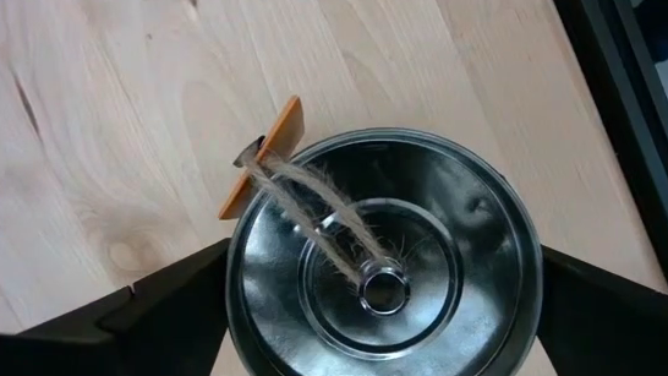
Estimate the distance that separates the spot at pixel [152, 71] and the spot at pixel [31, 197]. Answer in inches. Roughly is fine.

about 3 inches

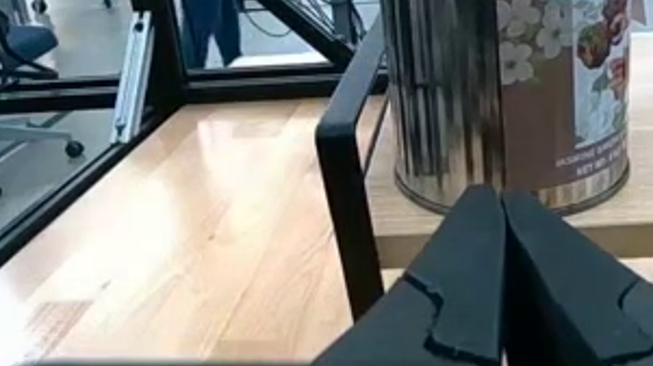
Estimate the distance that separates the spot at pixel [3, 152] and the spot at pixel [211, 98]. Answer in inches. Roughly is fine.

about 98 inches

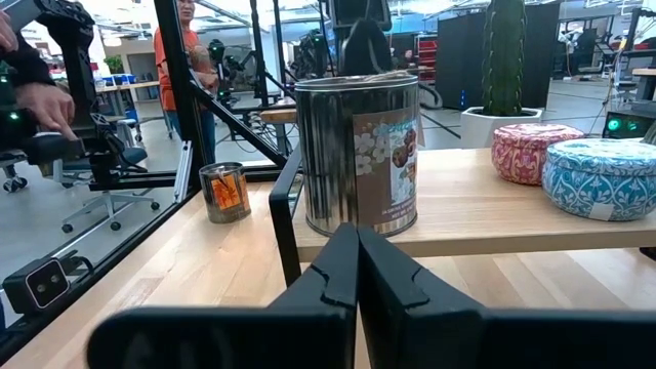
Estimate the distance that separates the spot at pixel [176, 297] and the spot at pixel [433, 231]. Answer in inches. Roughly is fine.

about 13 inches

